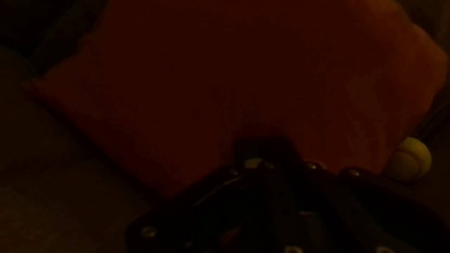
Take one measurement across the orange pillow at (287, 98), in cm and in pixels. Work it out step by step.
Physical size ≈ 45.8 cm
Opposite edges: (45, 98), (432, 98)
Size in pixels = 432 − 45 = 387 px
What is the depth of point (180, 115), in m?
0.28
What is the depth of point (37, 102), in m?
0.32
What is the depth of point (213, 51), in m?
0.27
